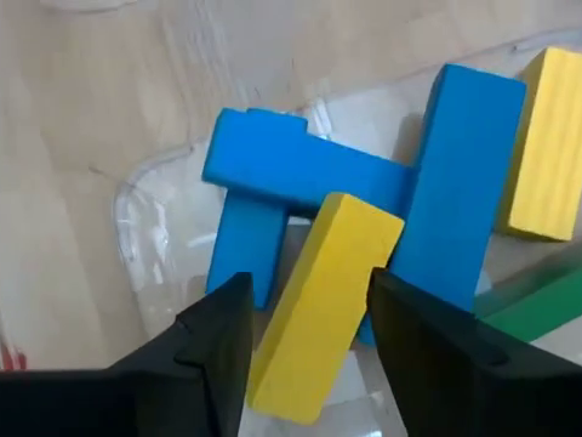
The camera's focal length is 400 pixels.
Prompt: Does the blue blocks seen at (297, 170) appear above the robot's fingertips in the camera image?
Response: Yes

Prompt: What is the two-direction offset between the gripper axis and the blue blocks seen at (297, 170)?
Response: 0.2 centimetres left, then 2.3 centimetres up

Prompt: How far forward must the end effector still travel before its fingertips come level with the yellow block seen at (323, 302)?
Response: Around 1.8 centimetres

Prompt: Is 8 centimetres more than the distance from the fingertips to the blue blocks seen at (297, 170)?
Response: Yes

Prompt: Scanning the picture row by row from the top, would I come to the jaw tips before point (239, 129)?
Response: No

